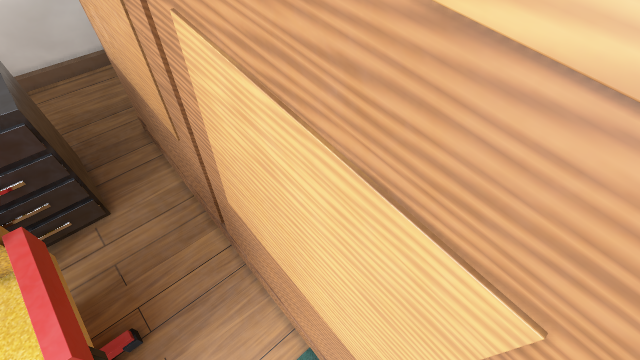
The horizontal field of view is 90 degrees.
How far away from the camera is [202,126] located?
84.6cm

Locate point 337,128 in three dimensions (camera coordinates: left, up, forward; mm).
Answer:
(-20, 59, 368)

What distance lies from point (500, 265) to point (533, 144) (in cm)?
12.5

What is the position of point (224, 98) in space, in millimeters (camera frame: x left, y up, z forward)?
(173, 148, 583)

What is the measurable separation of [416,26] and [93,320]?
1.725 m

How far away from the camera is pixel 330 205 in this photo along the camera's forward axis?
0.468m

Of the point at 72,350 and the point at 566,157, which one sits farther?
the point at 72,350

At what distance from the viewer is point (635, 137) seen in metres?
0.165

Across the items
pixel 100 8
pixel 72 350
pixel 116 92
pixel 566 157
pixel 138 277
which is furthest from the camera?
pixel 116 92

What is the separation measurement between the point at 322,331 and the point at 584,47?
1.007 meters

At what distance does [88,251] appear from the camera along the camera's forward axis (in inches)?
61.92

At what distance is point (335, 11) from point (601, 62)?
0.196 m

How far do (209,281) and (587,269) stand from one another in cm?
154.1

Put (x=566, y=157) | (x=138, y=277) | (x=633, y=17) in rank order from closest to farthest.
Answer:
(x=633, y=17)
(x=566, y=157)
(x=138, y=277)

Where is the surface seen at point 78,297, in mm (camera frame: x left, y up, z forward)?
(1086, -529, 1443)

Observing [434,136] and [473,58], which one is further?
[434,136]

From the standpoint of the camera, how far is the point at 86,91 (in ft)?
7.412

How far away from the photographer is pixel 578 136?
184 millimetres

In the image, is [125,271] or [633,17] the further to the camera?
[125,271]

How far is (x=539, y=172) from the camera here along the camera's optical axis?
21.2 cm

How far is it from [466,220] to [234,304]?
55.08 inches

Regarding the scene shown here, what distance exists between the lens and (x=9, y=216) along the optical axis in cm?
133.2

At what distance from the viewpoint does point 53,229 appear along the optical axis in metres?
1.510
